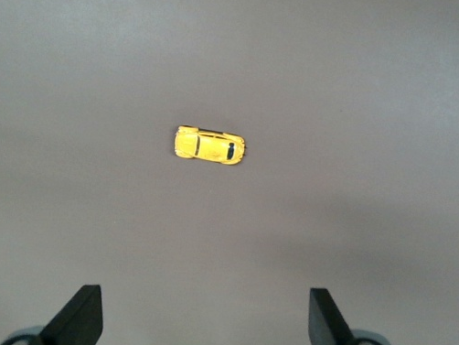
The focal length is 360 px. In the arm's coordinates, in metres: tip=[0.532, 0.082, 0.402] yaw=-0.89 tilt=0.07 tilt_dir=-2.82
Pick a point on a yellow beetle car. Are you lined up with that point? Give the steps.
Yellow beetle car: at (218, 146)
Going straight down, the gripper lands at: (227, 161)
Offset right in the image ≈ -0.014 m
Offset up in the image ≈ 0.022 m
Image right, in the arm's axes = (cos(yaw), sin(yaw)) = (cos(-0.89), sin(-0.89)) = (0.629, -0.777)
Image up, in the arm's axes = (-sin(yaw), cos(yaw)) = (0.777, 0.629)
Move = offset right × image right + offset up × image up = -0.014 × (0.629, -0.777) + 0.022 × (0.777, 0.629) = (0.008, 0.025) m
New position = tip + move = (0.532, 0.082) + (0.008, 0.025) = (0.540, 0.107) m
Distance to move = √(0.008² + 0.025²) = 0.026 m
Lined up (within 0.02 m)? 0.026 ≥ 0.02, so no
